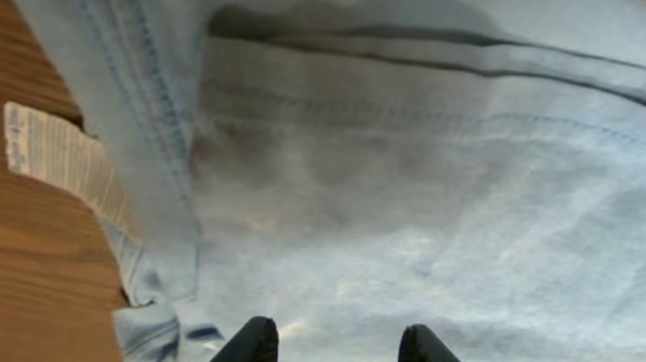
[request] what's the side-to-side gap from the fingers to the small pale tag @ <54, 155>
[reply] Left: 8.1cm
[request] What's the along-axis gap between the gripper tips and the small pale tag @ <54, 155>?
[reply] 5.4cm
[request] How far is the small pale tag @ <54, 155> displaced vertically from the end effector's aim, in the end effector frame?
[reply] Up: 1.6cm
